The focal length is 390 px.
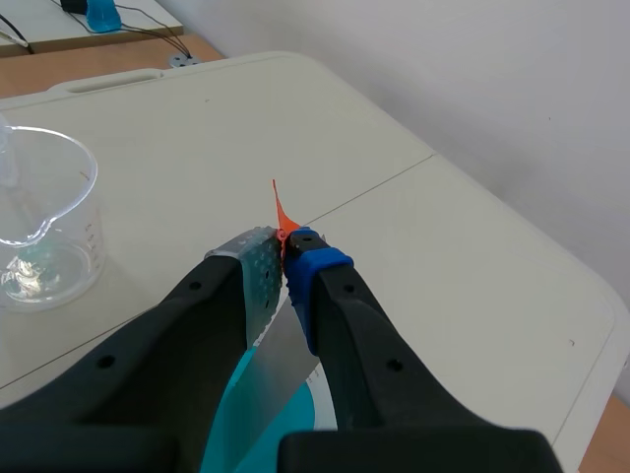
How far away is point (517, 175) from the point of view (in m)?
0.566

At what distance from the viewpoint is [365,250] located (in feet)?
1.185

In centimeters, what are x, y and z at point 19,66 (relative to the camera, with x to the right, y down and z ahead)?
(-58.1, -32.2, 73.1)

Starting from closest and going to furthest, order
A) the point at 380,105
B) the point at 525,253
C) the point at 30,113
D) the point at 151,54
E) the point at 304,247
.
1. the point at 304,247
2. the point at 30,113
3. the point at 525,253
4. the point at 380,105
5. the point at 151,54

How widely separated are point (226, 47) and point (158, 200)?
2.300 feet

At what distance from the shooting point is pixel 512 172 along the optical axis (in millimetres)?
569

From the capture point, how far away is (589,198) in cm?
51.1

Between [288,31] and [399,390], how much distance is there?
2.655ft

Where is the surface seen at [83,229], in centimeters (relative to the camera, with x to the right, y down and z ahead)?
(-14.5, -0.3, 23.2)

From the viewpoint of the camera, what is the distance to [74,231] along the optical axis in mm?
225

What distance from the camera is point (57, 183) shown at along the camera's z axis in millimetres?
252

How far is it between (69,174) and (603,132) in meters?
0.565

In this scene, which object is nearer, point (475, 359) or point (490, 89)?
point (475, 359)

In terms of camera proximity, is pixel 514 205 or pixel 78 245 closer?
pixel 78 245

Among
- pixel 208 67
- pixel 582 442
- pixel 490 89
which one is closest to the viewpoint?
pixel 582 442

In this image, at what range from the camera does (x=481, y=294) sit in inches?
14.34

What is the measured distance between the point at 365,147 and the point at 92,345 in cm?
34.4

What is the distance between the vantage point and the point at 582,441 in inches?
11.67

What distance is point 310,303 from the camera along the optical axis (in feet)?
0.343

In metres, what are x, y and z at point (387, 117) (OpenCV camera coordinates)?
(0.089, -0.156, 0.516)

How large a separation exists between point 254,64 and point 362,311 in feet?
1.664

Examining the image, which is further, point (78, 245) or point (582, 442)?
point (582, 442)

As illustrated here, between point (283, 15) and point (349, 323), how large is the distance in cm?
79.9
